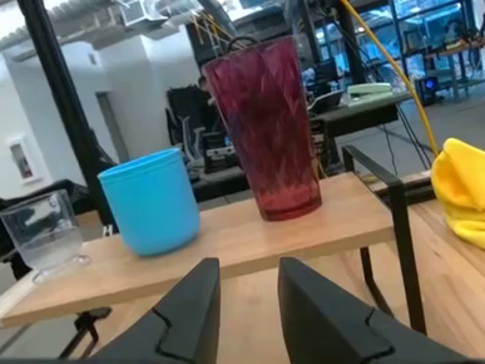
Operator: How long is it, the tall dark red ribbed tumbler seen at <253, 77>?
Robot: Roughly 158mm at its longest.
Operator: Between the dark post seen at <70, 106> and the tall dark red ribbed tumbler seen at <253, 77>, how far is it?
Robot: Just about 530mm.
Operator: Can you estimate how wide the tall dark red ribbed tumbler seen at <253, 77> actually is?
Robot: Around 70mm, I'd say.
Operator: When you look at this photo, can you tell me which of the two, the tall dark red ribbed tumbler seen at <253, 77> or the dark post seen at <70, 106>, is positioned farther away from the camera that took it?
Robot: The dark post, it's more distant.
